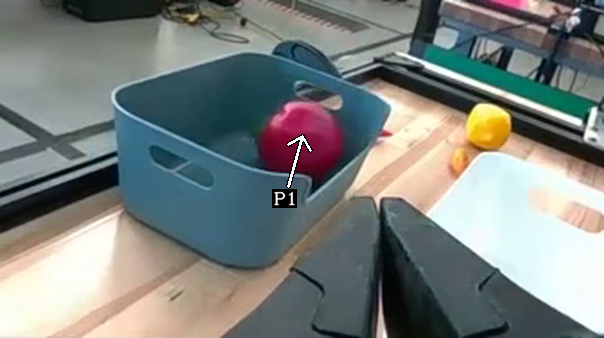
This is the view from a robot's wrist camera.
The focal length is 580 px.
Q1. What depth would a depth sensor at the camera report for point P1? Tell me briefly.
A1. Roughly 43 cm.

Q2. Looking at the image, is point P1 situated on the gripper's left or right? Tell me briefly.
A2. The answer is left.

